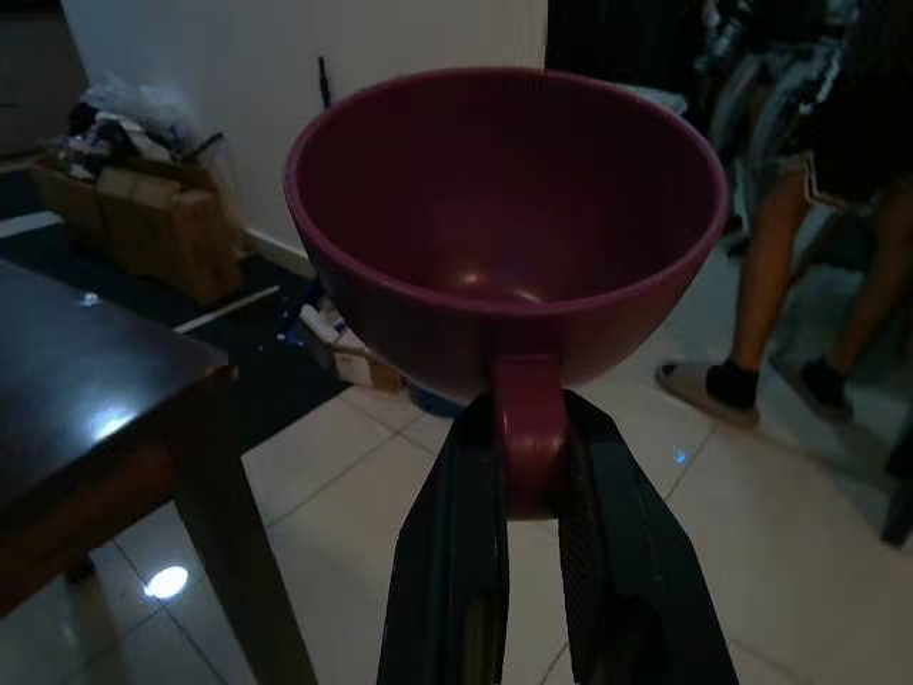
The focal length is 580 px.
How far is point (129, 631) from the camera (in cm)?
93.5
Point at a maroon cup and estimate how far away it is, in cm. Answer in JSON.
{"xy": [505, 227], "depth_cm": 17.4}
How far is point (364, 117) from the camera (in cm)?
14.0
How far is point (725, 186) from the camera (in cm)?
11.5
